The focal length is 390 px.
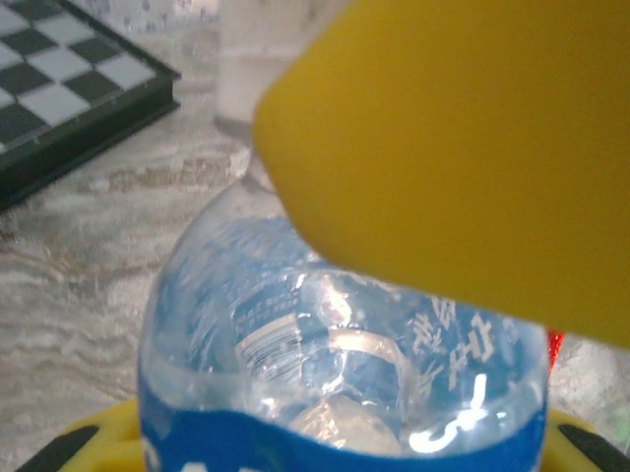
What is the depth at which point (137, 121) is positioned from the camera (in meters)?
0.399

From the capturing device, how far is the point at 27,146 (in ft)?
1.015

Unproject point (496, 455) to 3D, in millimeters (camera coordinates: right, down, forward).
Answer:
(26, 32, 57)

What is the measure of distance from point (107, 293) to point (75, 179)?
0.122 m

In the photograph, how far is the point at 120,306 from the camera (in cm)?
30.4

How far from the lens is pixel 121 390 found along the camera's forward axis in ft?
0.893

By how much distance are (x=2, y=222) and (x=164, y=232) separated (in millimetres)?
124

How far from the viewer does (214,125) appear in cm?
44.1

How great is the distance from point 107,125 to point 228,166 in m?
0.120

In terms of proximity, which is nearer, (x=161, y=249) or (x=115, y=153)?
(x=161, y=249)

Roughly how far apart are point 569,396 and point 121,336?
422 mm

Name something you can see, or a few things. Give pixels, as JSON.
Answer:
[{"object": "blue-labelled bottle", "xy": [336, 418]}]

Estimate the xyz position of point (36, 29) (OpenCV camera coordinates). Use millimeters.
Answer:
(-283, -208, 382)

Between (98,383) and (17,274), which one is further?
(17,274)

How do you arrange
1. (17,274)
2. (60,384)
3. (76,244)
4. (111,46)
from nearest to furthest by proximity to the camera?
(60,384) → (17,274) → (76,244) → (111,46)

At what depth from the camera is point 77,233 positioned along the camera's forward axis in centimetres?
32.4

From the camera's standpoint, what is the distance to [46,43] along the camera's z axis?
1.232 ft

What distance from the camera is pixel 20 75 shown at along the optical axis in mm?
345
